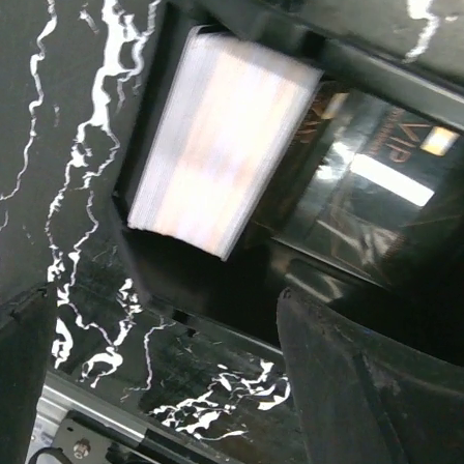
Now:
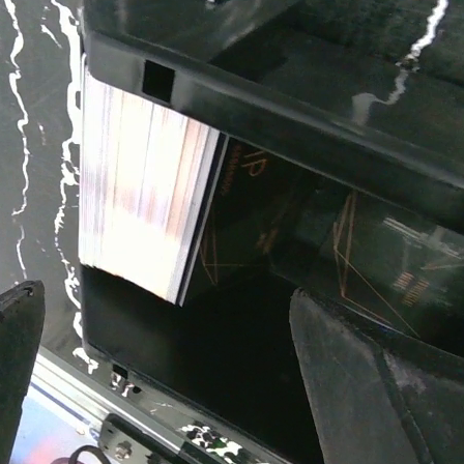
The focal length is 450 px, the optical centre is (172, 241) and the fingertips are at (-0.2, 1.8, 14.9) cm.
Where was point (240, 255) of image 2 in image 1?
[267, 216]
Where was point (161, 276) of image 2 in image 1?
[214, 231]
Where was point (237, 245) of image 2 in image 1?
[271, 207]
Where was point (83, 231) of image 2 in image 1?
[143, 195]
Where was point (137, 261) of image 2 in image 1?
[194, 219]
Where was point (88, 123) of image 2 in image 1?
[179, 88]
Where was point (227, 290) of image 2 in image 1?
[249, 250]
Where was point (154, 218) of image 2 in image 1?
[224, 176]
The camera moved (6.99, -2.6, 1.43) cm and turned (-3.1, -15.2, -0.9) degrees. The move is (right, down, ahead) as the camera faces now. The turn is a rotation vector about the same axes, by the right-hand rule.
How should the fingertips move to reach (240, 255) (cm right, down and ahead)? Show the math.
Match in image 1: (267, 216)
Lens distortion: small
Without the rotation = (267, 216) rotated by (3.1, 15.2, 0.9) degrees = (404, 190)
Parallax in x = 404 - 240 = 164 px
Pixels from centre = 404 - 172 = 232 px
Depth = (focal length * move right - pixels from centre * move ahead) / parallax = (450 * 6.99 - 232 * 1.43) / 164 = (3145.5 - 331.76) / 164 = 2813.74 / 164 = 17.2 cm
Right of the camera = (x - centre x) * depth / focal length = (240 - 172) * 17.2 / 450 = 2.6 cm
Down from the camera = (y - centre y) * depth / focal length = (255 - 241) * 17.2 / 450 = 0.5 cm
Offset = (right, down, depth) - fingertips = (2.6, 0.5, 17.2) - (-0.2, 1.8, 14.9) = (2.8, -1.3, 2.3) cm
Between the fingers? no
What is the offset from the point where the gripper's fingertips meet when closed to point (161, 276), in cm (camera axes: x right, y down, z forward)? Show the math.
Match in image 1: (214, 231)
Lens distortion: small
Without the rotation = (214, 231) rotated by (3.1, 15.2, 0.9) degrees = (341, 207)
Parallax in x = 341 - 161 = 180 px
Pixels from centre = 341 - 172 = 169 px
Depth = (focal length * move right - pixels from centre * move ahead) / parallax = (450 * 6.99 - 169 * 1.43) / 180 = (3145.5 - 241.67) / 180 = 2903.83 / 180 = 16.1 cm
Right of the camera = (x - centre x) * depth / focal length = (161 - 172) * 16.1 / 450 = -0.4 cm
Down from the camera = (y - centre y) * depth / focal length = (276 - 241) * 16.1 / 450 = 1.3 cm
Offset = (right, down, depth) - fingertips = (-0.4, 1.3, 16.1) - (-0.2, 1.8, 14.9) = (-0.2, -0.5, 1.2) cm
Between the fingers? maybe
